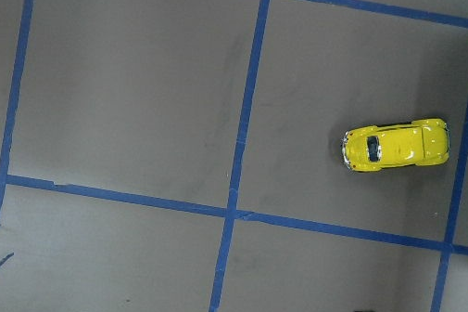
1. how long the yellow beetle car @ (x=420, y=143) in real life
It's 105 mm long.
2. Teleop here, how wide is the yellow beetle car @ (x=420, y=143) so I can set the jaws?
About 44 mm across.
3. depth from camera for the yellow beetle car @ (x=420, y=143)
I'd estimate 427 mm.
